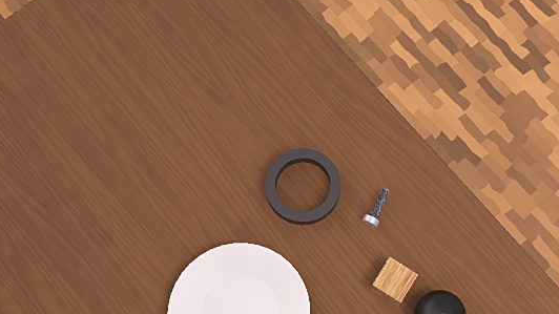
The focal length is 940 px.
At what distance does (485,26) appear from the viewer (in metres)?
2.27

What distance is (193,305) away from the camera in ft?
4.15

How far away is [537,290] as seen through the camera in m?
1.26

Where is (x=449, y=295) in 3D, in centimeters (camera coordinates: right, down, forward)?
(22.0, 18.0, 120.5)

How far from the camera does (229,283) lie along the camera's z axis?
1276mm

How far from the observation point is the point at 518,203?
2.15 m

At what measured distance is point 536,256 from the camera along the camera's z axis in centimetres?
211.9

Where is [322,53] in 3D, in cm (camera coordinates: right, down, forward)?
(6.2, -15.1, 136.3)

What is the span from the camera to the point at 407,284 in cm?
122.5

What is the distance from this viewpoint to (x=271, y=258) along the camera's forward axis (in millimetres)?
1267

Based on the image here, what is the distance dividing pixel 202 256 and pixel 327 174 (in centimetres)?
20.5

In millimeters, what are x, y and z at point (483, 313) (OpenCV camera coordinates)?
(276, 212, 1254)

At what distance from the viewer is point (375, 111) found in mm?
1336

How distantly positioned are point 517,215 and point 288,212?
102.4cm
